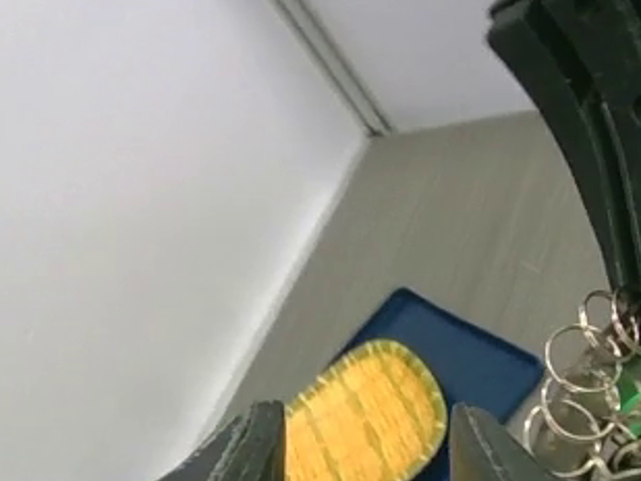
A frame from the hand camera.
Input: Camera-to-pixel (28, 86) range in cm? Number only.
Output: 80.2
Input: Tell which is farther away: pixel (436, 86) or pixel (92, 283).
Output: pixel (436, 86)
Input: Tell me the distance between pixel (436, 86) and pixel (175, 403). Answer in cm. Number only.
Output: 50.0
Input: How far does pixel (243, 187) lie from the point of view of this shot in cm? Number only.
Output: 97.7
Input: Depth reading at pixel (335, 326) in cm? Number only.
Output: 86.7
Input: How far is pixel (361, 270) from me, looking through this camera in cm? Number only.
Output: 90.3
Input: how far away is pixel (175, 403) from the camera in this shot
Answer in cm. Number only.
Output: 88.7
